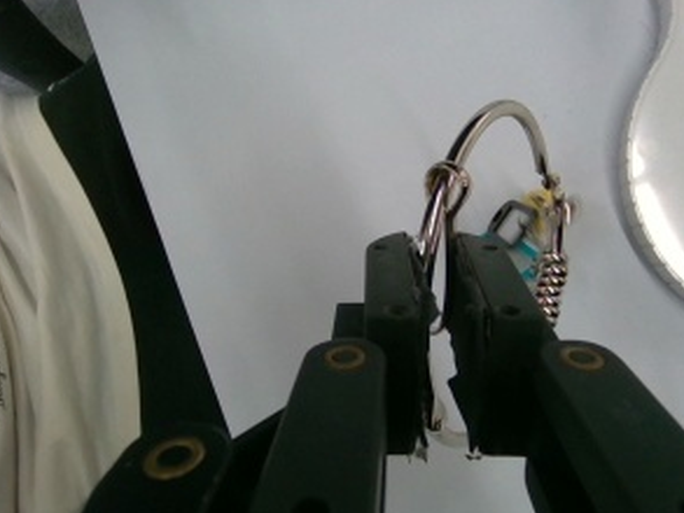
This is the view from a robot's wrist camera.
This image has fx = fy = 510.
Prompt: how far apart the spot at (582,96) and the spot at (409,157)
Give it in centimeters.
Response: 9.1 centimeters.

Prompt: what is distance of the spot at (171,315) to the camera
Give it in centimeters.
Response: 38.4 centimeters.

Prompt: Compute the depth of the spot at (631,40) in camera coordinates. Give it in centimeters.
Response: 23.2 centimeters.

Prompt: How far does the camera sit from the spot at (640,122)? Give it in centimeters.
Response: 21.9 centimeters.

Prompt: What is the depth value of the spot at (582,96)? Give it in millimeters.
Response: 238 millimeters.

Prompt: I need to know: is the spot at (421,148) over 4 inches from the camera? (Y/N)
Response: Y.

